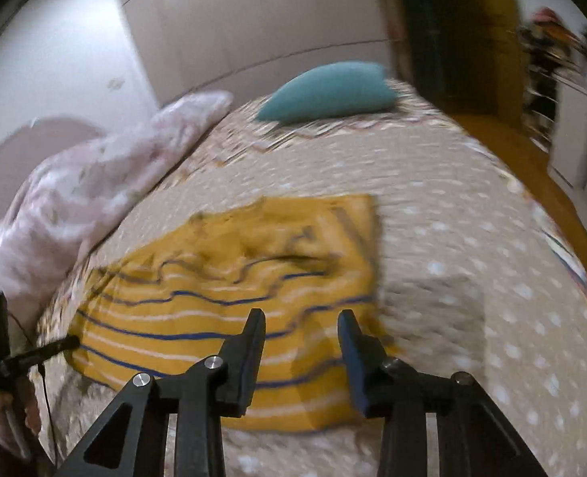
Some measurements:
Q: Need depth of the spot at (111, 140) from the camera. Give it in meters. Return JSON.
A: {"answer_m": 0.590}
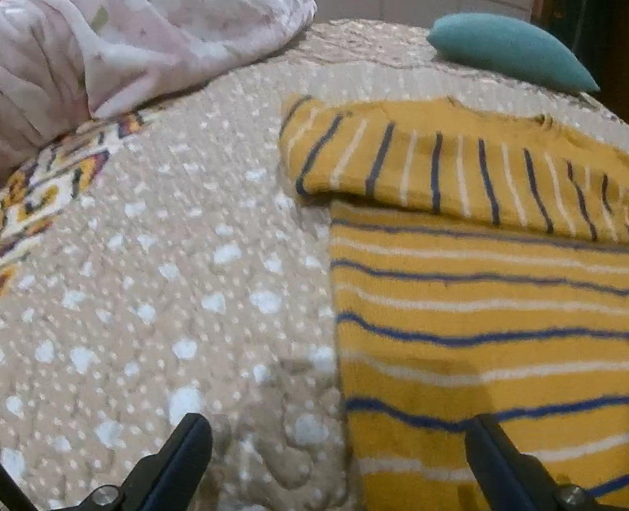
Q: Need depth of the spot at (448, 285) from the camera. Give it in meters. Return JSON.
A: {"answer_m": 0.179}
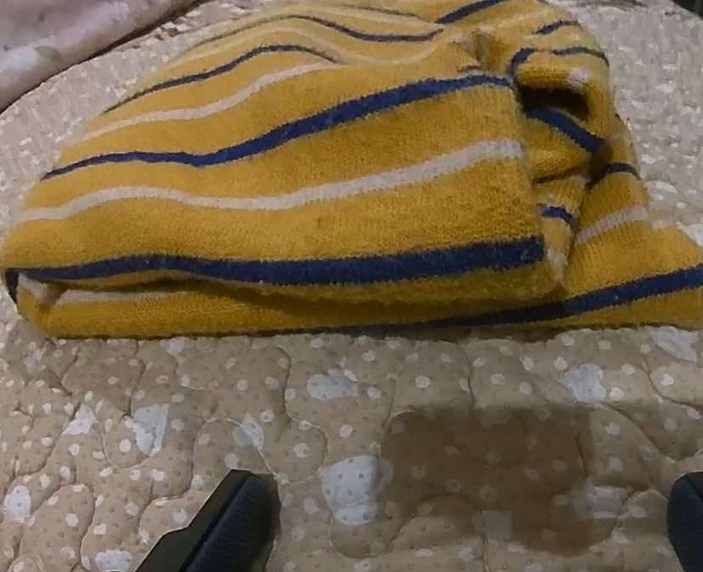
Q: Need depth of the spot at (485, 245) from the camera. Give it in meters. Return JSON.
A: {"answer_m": 0.099}
